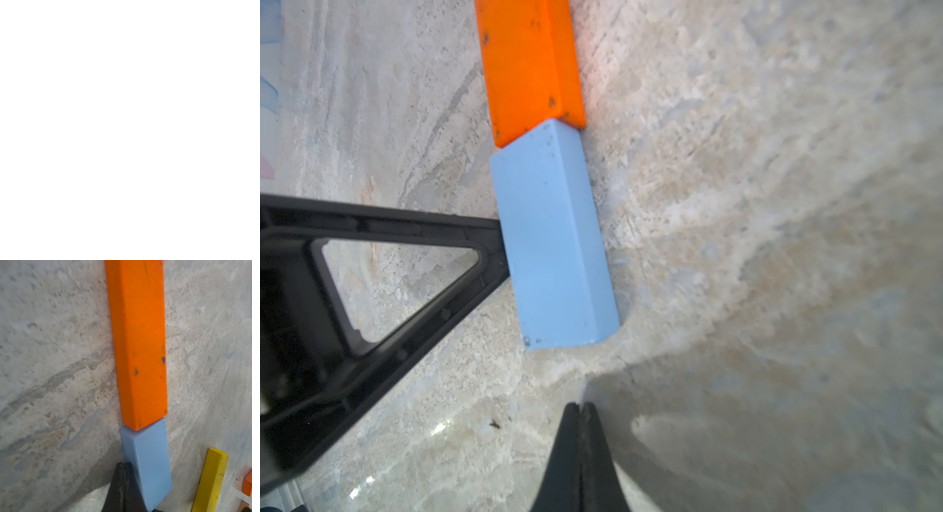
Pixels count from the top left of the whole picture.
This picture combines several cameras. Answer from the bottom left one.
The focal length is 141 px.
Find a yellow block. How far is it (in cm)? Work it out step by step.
Location: (211, 480)
Opposite edges: (200, 479), (222, 485)
Size in the image = sqrt((222 - 200)^2 + (485 - 479)^2) = 23 px
Real size ≈ 2.9 cm
Depth = focal length * real size / size in the image = 141 * 2.9 / 23 = 17.8 cm
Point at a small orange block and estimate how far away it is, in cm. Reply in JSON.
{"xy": [251, 481], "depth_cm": 29.0}
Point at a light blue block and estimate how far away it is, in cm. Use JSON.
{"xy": [148, 460], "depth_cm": 9.1}
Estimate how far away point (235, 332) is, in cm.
17.2
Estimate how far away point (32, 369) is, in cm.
6.1
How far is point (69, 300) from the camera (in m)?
0.065
